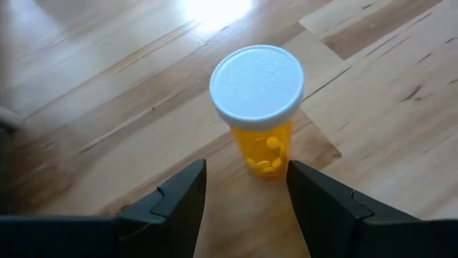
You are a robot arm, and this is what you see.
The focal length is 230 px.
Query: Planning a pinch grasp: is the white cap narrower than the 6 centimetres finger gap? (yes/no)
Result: Yes.
